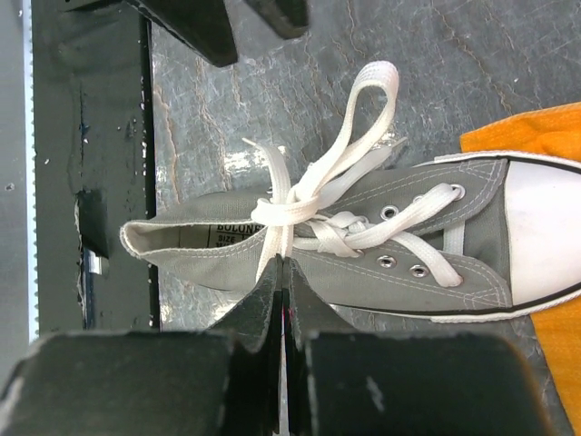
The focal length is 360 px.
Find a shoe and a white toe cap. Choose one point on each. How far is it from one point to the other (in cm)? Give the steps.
Shoe: at (458, 238), depth ~ 17.3 cm
White toe cap: at (541, 193), depth ~ 16.2 cm
Difference in the image plane ~ 4.0 cm
Depth difference = 17.3 - 16.2 = 1.1 cm
Straight-line distance = sqrt(difference in the image plane**2 + depth difference**2) = sqrt(4.0**2 + 1.1**2) = 4.1 cm
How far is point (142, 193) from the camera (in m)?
0.281
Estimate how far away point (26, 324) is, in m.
0.308
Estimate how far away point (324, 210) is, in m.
0.187
